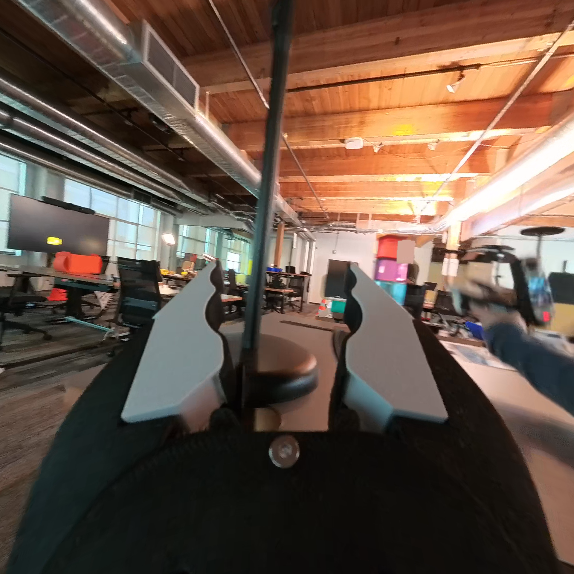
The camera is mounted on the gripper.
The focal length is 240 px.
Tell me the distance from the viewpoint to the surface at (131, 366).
Looks like 0.07m.
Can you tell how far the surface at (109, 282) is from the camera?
2.78m.
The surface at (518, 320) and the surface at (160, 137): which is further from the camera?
The surface at (160, 137) lies farther out.
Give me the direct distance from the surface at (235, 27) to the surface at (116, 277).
Around 3.03m.
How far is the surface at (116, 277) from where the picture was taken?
It's about 2.96m away.
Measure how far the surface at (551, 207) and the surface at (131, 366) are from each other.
roughly 6.60m
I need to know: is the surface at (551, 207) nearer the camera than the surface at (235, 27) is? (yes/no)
no
